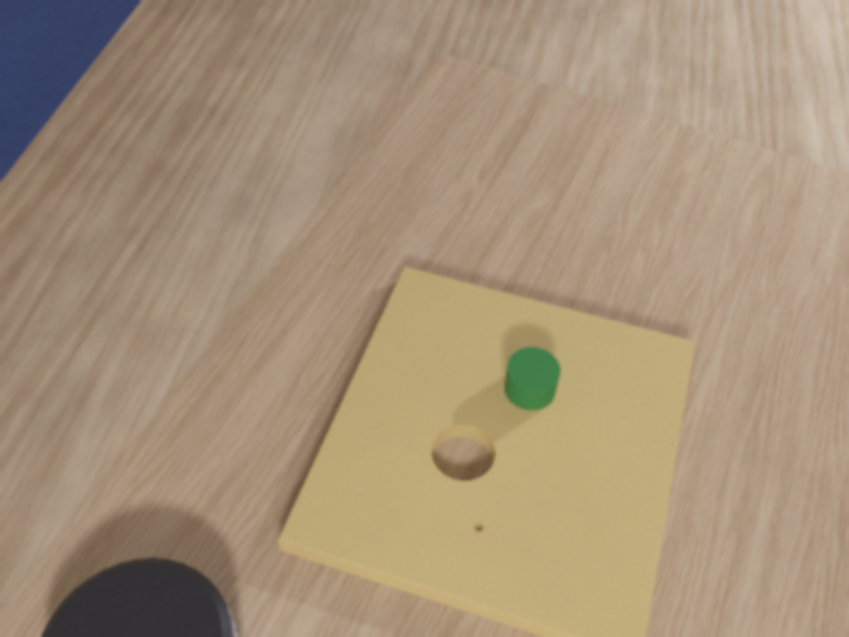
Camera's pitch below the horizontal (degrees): 51
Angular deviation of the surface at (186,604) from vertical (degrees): 90
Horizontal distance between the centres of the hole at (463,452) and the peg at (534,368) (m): 0.056
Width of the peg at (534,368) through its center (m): 0.029
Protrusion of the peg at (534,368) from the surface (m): 0.020
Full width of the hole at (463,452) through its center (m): 0.034
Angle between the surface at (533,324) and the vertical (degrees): 90
